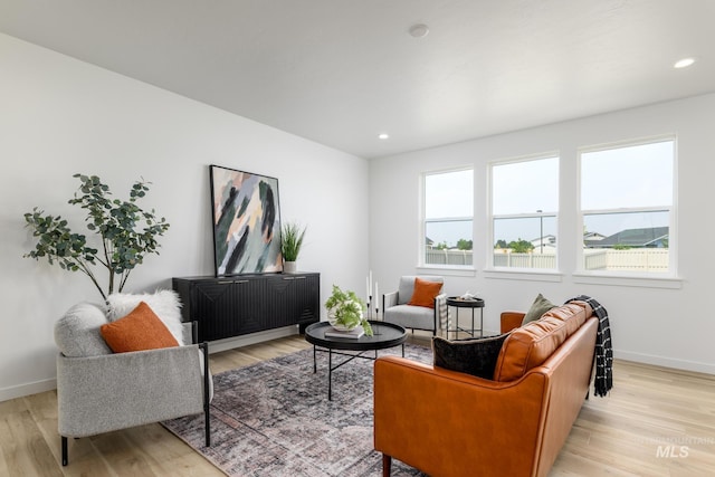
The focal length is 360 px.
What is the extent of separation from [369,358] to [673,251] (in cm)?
340

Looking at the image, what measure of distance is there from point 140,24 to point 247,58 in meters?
0.76

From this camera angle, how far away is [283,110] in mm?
4074

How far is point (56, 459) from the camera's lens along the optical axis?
200 cm

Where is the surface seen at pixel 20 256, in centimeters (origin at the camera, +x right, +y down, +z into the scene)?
(-262, 14, 280)

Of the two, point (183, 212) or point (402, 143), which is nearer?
point (183, 212)

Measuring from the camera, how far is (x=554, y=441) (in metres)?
1.66

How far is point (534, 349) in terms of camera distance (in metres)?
1.49

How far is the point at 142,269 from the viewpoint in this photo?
347cm

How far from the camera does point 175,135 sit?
12.2 ft

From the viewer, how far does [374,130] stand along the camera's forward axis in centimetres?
474

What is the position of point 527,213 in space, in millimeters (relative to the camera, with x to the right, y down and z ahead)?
(2247, -324, 4738)

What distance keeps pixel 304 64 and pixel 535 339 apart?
2704mm

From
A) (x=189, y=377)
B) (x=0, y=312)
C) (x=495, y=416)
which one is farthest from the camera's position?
(x=0, y=312)

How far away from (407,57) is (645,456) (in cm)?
314

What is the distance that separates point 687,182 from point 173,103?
5.33 m

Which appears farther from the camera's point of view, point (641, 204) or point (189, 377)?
point (641, 204)

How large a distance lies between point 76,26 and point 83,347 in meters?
2.28

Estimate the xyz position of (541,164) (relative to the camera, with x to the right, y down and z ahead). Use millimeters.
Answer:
(2392, -960, 4676)

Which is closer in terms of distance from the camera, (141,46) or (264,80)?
(141,46)

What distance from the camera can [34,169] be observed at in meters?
2.86

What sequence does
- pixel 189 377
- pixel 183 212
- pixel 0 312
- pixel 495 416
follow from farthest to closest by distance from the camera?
pixel 183 212, pixel 0 312, pixel 189 377, pixel 495 416

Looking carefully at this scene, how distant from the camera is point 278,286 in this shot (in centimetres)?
426
